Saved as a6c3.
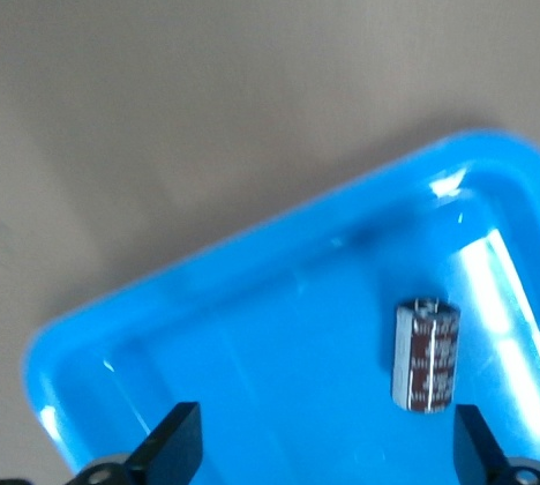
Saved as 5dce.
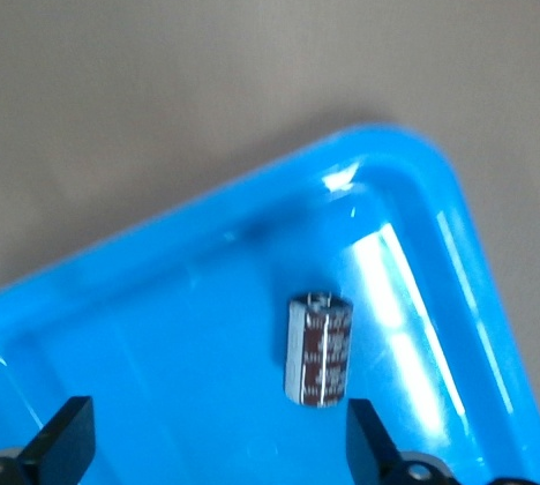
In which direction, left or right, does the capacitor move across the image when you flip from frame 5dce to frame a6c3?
right

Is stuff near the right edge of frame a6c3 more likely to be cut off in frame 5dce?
no

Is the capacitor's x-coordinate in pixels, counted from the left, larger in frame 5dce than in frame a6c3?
no

